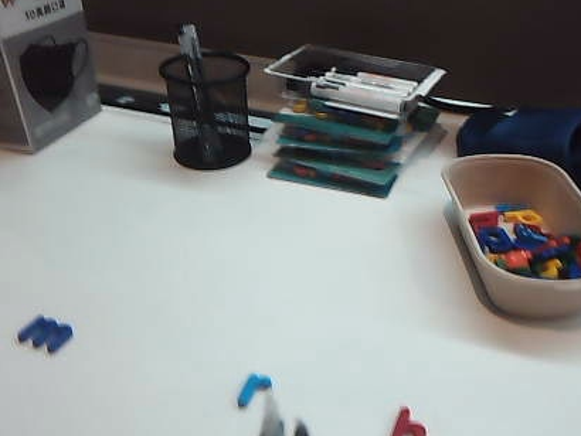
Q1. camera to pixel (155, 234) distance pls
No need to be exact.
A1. 585 millimeters

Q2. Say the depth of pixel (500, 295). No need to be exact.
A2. 466 millimeters

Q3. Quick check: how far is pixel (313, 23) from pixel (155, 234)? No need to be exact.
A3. 350 millimeters

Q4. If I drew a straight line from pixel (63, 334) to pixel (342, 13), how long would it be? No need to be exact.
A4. 482 millimeters

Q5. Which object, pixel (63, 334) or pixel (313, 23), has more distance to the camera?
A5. Pixel (313, 23)

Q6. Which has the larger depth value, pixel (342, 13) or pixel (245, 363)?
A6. Pixel (342, 13)

